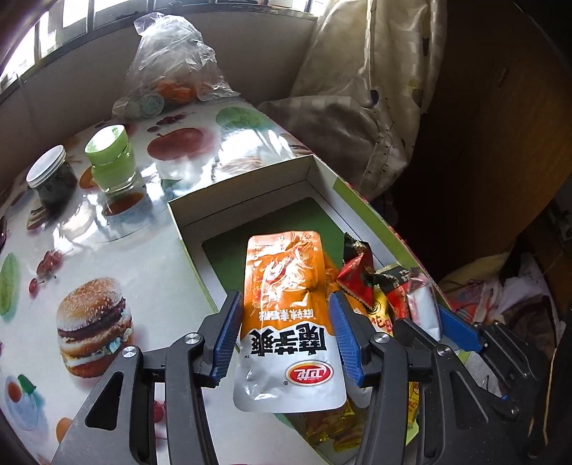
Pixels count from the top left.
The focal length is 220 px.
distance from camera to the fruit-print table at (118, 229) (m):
0.171
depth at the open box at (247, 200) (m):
0.203
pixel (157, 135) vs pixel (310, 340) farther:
pixel (157, 135)
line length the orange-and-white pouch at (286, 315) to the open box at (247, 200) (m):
0.125
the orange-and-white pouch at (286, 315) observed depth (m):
0.112
